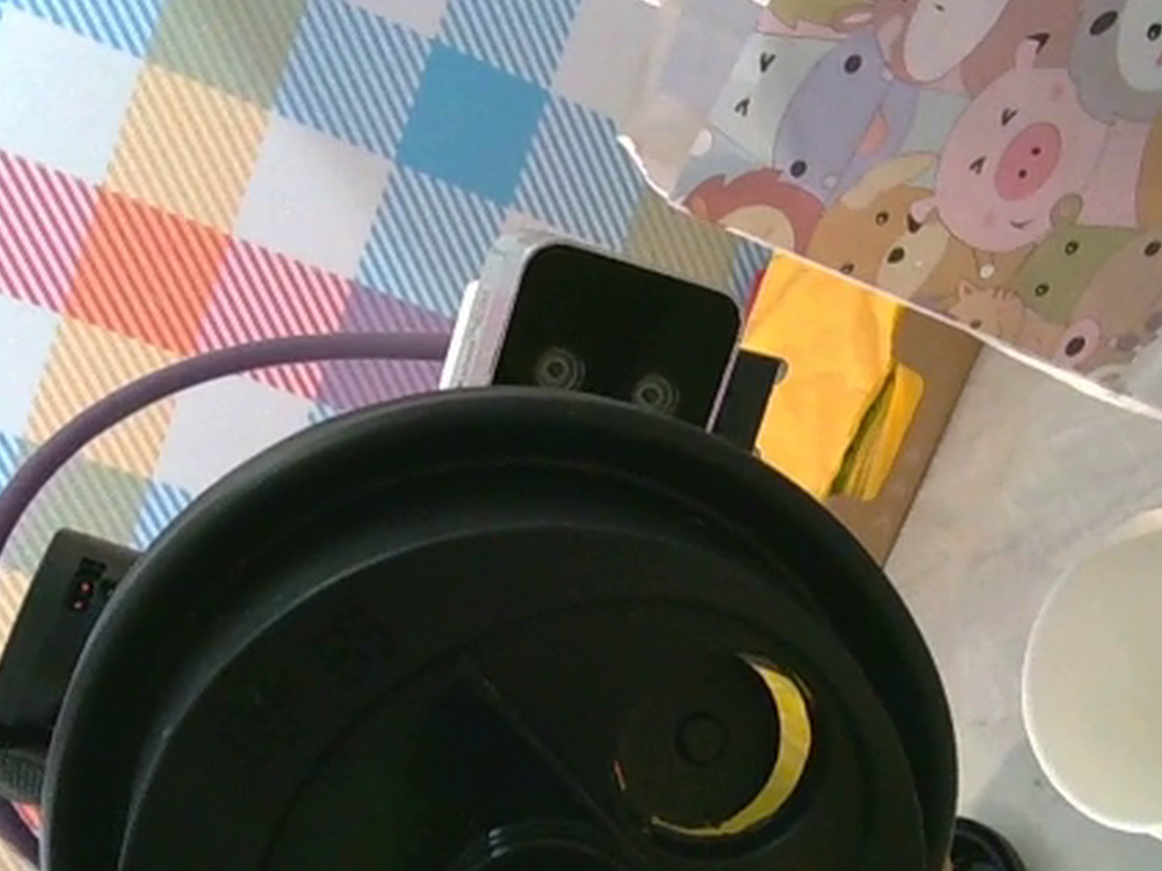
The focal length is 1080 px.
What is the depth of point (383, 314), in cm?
76.4
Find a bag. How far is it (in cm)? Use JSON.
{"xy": [1072, 114], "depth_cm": 36.8}
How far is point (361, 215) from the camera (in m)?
0.75
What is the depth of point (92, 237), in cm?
71.5
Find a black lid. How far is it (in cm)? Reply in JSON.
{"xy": [418, 713], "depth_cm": 8.7}
